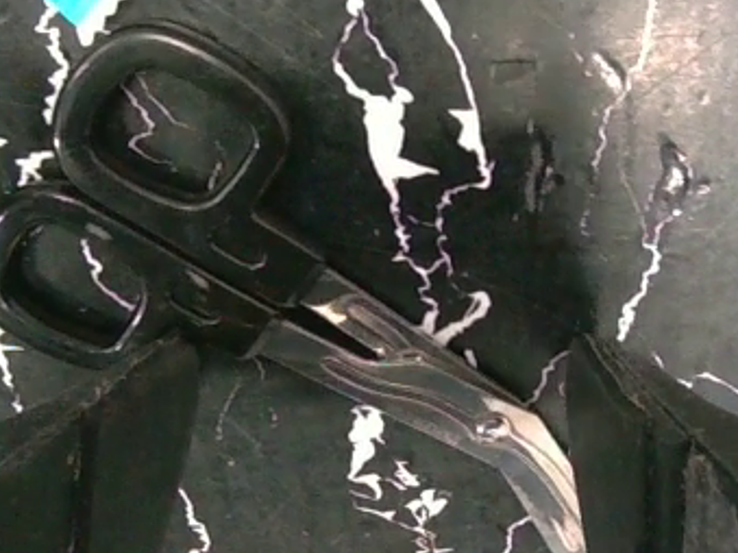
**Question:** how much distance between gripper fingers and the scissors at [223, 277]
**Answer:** Looks like 3.0 centimeters.

